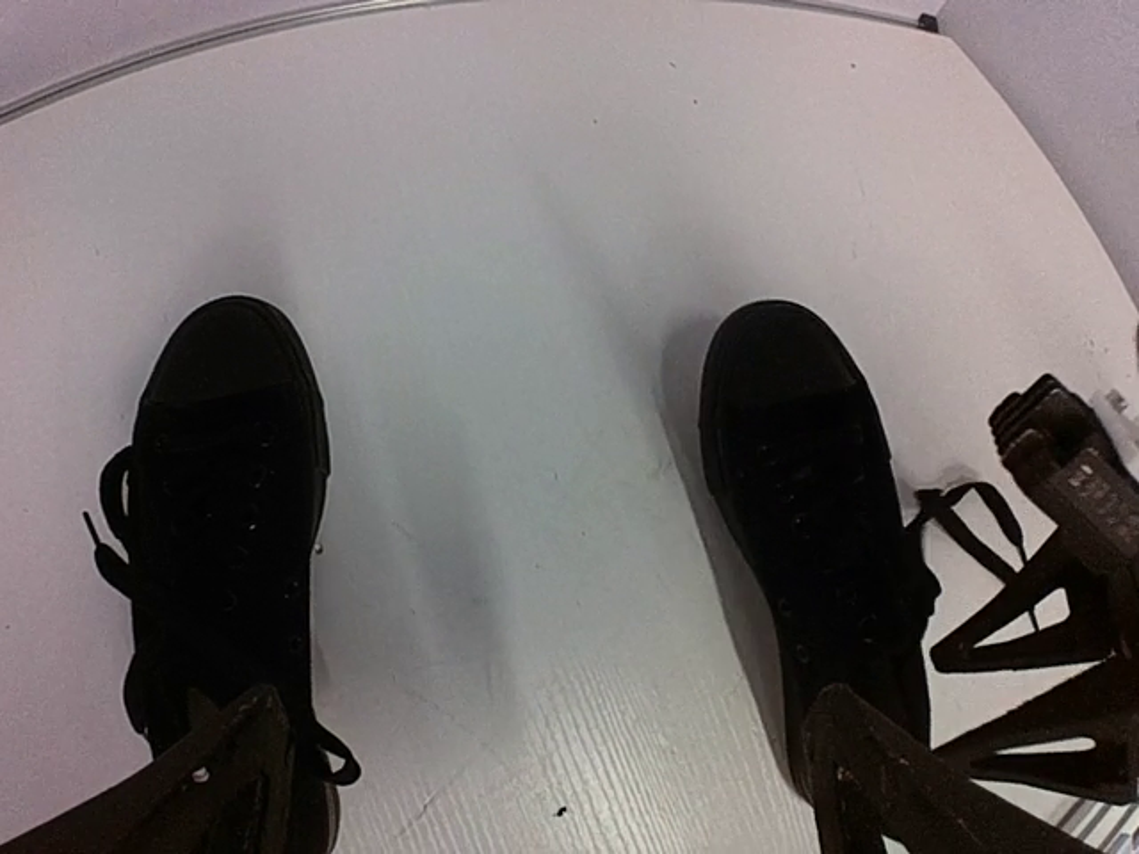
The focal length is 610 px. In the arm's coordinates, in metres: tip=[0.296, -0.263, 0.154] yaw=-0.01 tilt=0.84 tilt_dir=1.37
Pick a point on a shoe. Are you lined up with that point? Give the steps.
Shoe: at (792, 440)
Where the gripper would land, going straight down: (482, 676)
Gap right in the picture ≈ 0.123 m
Gap up in the picture ≈ 0.093 m
Picture right, in the arm's axes = (cos(yaw), sin(yaw)) = (cos(-0.01), sin(-0.01)) = (1.000, -0.010)
Picture up, in the arm's axes = (-sin(yaw), cos(yaw)) = (0.010, 1.000)
Move = gap right × picture right + gap up × picture up = 0.123 × (1.000, -0.010) + 0.093 × (0.010, 1.000) = (0.124, 0.092) m
Target = tip + move = (0.296, -0.263) + (0.124, 0.092) = (0.420, -0.171) m
Length of the move = √(0.124² + 0.092²) = 0.154 m
Lined up (within 0.02 m)? 0.154 ≥ 0.02, so no
